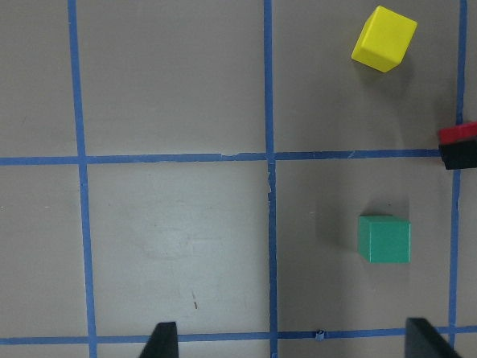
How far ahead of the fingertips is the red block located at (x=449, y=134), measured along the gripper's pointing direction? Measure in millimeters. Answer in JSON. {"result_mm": 307}
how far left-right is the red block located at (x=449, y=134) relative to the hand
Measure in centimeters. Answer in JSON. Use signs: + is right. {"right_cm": 21.5}
